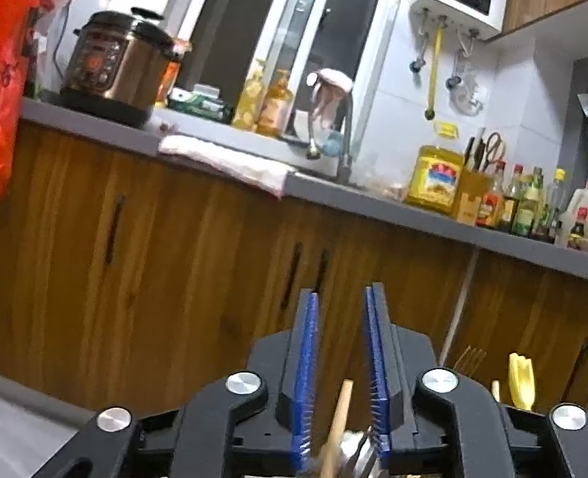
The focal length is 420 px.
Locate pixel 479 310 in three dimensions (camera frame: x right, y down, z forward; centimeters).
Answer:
(42.4, 17.3, 91.1)

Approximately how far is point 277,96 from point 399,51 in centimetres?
48.3

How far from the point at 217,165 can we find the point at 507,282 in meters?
0.657

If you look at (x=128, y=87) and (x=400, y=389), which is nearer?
(x=400, y=389)

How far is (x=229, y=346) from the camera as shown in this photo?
934 mm

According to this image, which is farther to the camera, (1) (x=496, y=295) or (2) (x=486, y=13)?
(2) (x=486, y=13)

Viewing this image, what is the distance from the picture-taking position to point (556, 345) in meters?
0.641

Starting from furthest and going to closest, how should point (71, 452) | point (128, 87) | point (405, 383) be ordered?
1. point (128, 87)
2. point (405, 383)
3. point (71, 452)

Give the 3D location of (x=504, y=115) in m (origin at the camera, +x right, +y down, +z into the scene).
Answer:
(0.760, -0.442, 1.361)

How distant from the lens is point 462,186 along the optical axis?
4.372 ft

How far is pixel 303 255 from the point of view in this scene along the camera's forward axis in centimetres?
92.1

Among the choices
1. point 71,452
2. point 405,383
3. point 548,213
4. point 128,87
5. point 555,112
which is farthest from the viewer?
point 555,112

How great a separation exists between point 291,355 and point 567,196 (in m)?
1.456

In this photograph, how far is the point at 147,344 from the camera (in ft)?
2.979

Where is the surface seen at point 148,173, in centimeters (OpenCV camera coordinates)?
(-30.7, -13.1, 84.7)

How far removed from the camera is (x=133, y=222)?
86.0cm

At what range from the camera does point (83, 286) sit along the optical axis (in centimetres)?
86.7

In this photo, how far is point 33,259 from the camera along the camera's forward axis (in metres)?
0.840

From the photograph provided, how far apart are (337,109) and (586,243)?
874 mm

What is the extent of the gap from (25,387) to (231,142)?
3.283 feet

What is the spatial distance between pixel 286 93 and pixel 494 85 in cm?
81.6

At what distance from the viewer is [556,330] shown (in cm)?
65.0

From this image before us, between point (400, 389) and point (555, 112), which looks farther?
point (555, 112)
